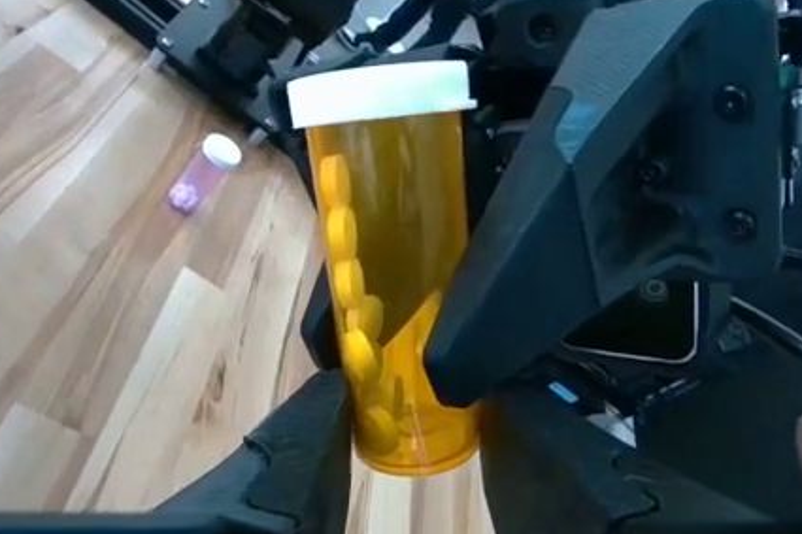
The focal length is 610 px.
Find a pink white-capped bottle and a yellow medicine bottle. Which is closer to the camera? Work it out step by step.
Pink white-capped bottle: pixel (219, 155), depth ≈ 41.6 cm
Yellow medicine bottle: pixel (374, 114), depth ≈ 8.7 cm
Depths: 8.7 < 41.6
Closer: yellow medicine bottle
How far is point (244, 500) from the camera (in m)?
0.060
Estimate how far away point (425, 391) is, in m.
0.097
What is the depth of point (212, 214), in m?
0.466
